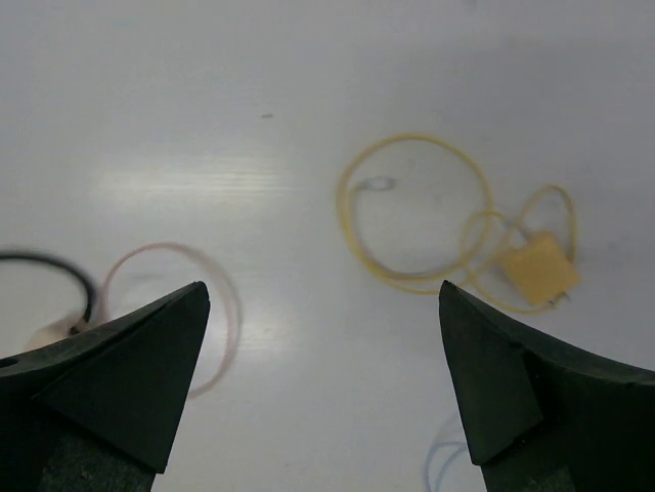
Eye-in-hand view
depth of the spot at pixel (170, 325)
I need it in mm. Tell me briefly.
Approximately 117 mm.
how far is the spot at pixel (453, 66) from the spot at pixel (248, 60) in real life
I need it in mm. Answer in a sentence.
It's about 166 mm.
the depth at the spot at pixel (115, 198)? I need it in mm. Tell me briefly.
Around 344 mm.
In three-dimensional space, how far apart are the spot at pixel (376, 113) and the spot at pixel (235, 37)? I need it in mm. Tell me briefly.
Roughly 130 mm in a straight line.
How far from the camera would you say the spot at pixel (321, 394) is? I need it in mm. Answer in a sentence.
It's 352 mm away.
